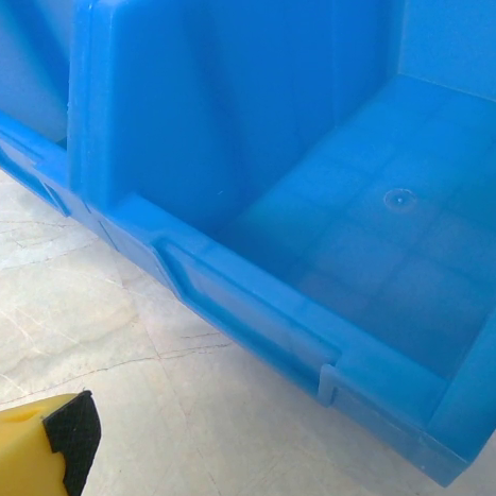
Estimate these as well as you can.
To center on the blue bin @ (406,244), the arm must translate right.
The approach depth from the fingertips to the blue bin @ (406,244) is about 0.114 m.
